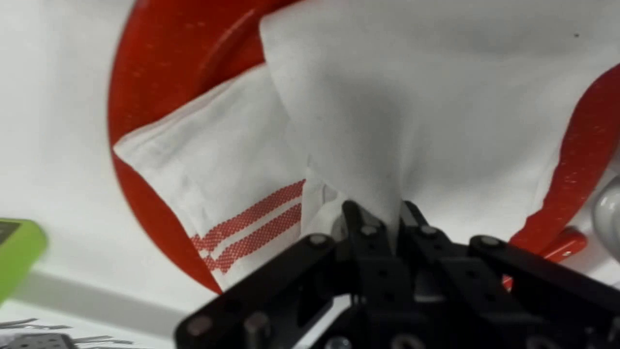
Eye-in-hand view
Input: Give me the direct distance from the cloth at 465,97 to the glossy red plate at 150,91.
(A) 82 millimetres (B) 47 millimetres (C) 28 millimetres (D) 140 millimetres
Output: D
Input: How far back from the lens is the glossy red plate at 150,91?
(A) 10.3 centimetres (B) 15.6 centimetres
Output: B
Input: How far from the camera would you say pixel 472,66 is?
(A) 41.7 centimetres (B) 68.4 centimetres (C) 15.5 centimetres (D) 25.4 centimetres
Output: C
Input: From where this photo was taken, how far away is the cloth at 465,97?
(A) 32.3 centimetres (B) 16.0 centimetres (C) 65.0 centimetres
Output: B
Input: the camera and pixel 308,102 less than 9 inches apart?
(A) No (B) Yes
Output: B
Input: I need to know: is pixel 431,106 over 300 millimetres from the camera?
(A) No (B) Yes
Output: A
